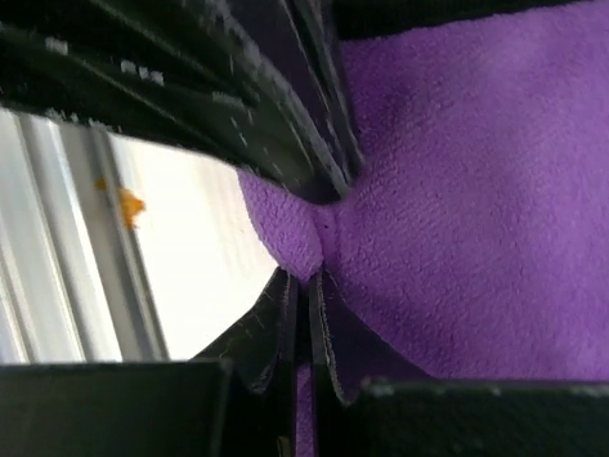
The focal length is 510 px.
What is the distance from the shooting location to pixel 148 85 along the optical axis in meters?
0.09

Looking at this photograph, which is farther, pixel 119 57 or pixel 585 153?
pixel 585 153

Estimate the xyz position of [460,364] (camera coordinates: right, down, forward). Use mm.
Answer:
(41, 36, 134)

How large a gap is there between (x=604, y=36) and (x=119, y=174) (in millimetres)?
148

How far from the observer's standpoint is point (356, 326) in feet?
0.32

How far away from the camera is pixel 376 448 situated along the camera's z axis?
32mm

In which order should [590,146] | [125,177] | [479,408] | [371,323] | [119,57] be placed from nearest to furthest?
[479,408], [119,57], [590,146], [371,323], [125,177]

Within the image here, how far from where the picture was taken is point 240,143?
0.323 feet

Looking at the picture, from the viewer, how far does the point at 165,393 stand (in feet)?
0.11

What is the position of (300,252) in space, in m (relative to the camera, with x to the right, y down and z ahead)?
(-0.001, 0.006, 0.130)

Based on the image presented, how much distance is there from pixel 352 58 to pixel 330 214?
1.62 inches

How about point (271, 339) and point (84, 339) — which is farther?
point (84, 339)

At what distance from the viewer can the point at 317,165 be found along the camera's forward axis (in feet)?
0.32

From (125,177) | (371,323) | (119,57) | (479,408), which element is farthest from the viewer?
(125,177)

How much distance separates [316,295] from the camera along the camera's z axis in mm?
116

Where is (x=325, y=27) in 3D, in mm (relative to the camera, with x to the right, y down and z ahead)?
(3, -33, 83)

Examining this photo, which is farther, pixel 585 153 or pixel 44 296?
pixel 44 296

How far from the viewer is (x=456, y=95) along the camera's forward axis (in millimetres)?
125

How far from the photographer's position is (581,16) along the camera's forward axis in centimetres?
11.5

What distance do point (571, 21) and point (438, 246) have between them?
0.06 m

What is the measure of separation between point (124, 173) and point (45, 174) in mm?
32

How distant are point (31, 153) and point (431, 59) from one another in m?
0.14

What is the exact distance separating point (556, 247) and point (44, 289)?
0.17 meters
